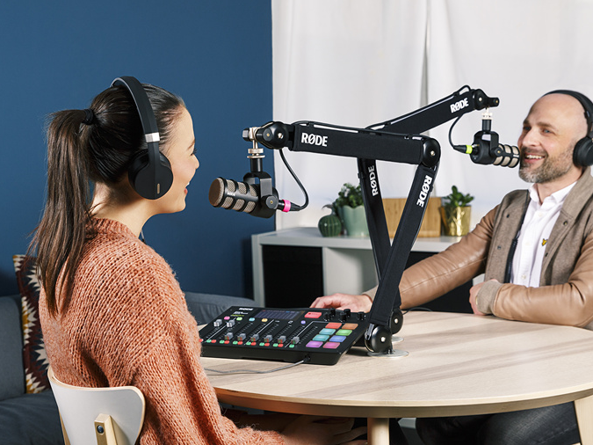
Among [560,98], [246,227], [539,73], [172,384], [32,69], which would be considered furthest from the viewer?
[246,227]

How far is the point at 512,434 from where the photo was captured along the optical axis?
1.79 meters

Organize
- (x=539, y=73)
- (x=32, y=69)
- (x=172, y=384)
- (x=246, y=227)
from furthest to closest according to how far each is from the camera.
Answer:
(x=246, y=227)
(x=539, y=73)
(x=32, y=69)
(x=172, y=384)

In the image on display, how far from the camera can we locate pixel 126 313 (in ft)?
3.74

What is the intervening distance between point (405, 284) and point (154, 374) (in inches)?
52.5

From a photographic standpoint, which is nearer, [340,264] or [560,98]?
[560,98]

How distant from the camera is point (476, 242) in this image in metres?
2.46

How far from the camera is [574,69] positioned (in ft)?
11.2

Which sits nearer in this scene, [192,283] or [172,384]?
[172,384]

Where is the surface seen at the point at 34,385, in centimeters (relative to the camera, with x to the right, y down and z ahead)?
(-91, 57, 260)

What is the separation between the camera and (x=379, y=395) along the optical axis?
1300 millimetres

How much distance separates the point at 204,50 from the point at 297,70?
0.63 metres

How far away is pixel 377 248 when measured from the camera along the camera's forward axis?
64.1 inches

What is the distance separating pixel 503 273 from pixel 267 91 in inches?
89.8

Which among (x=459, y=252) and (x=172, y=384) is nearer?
(x=172, y=384)

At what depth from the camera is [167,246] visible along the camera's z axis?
3.57 metres

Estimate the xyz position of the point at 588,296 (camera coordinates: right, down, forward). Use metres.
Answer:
(0.74, 0.19, 1.95)

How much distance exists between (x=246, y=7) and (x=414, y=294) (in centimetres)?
226

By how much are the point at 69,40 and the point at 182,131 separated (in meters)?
1.91

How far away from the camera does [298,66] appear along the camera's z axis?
4166 mm

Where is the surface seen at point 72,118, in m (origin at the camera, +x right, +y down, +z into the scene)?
(-0.38, -0.18, 1.28)

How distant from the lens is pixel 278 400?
1.31 meters

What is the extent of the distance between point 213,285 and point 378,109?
126cm
